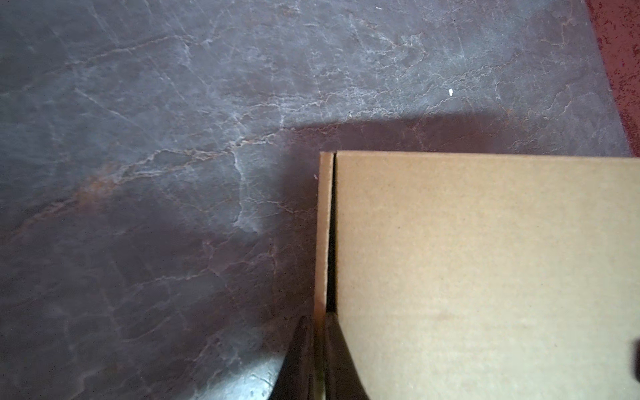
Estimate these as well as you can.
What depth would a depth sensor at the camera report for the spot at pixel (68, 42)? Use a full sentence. In camera coordinates, the spot at pixel (68, 42) has a depth of 10.7cm.
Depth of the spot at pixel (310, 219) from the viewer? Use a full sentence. From the lens, the spot at pixel (310, 219) is about 14.1cm away.
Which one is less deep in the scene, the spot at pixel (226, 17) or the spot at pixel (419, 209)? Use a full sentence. When the spot at pixel (226, 17) and the spot at pixel (419, 209) are compared by distance to the camera, the closer is the spot at pixel (419, 209).
